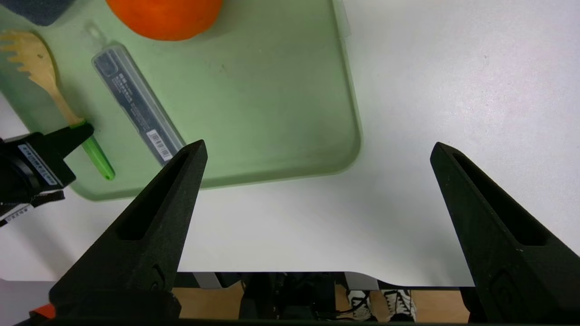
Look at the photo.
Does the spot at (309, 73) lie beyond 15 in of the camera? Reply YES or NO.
NO
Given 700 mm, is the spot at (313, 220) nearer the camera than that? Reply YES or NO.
YES
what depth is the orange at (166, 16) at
Somewhere near 18 cm.
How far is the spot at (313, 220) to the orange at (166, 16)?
Best guess: 23 cm.
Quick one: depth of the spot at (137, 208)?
That's 8 cm.
